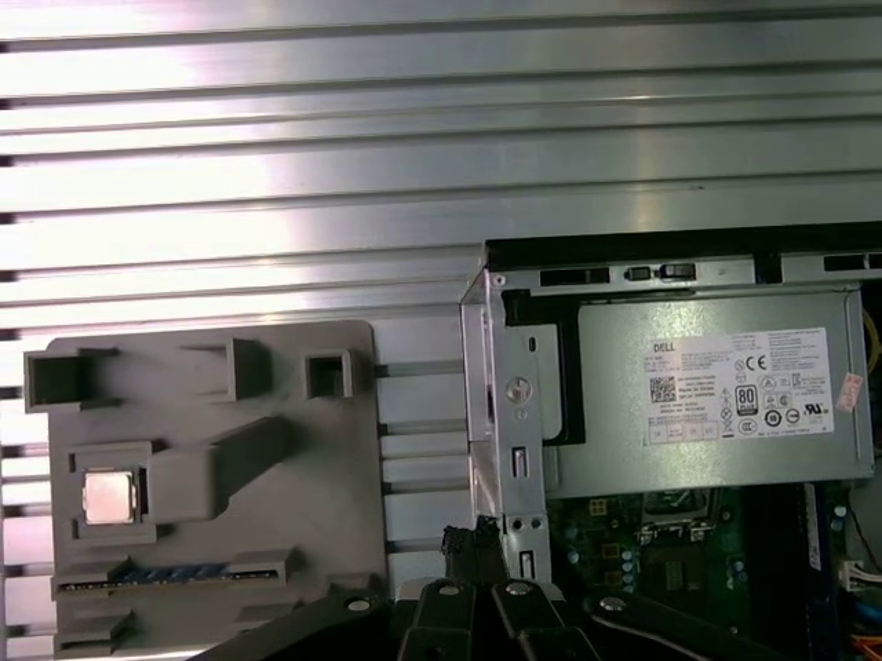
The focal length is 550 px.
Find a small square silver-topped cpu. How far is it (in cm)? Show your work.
Position in the image: (108, 489)
Endpoints: (83, 497), (135, 497)
Size in pixels = 135 − 83 = 52 px
Actual size ≈ 3.3 cm
Depth = focal length × actual size / size in pixels = 550 × 3.3 / 52 = 34.9 cm
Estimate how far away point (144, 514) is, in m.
0.35
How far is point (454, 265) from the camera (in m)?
0.38
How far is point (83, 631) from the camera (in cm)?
33.7
